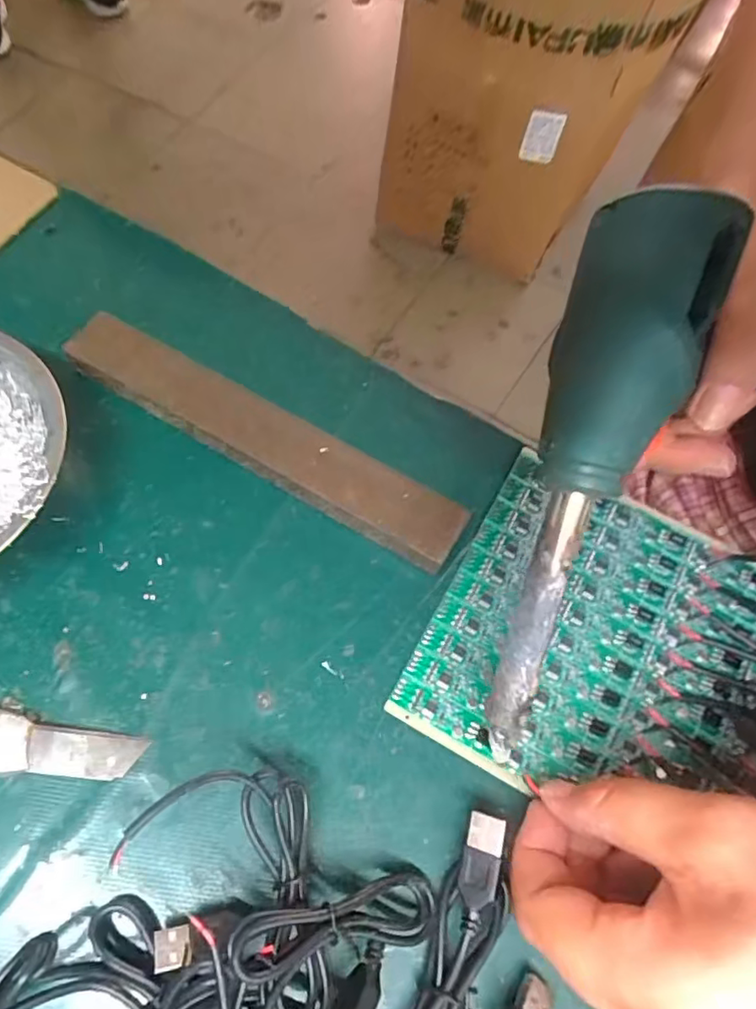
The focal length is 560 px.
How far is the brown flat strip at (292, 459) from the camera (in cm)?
26.3
